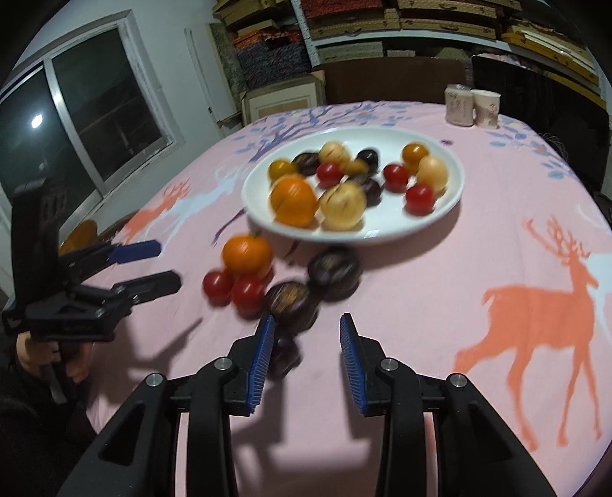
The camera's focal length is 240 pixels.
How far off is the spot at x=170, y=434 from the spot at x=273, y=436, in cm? 8.9
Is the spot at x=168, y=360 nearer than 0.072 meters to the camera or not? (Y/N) N
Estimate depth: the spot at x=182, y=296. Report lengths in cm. 22.0
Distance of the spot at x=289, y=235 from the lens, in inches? 7.3
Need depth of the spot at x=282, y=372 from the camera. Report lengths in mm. 143
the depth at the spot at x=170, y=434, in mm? 50
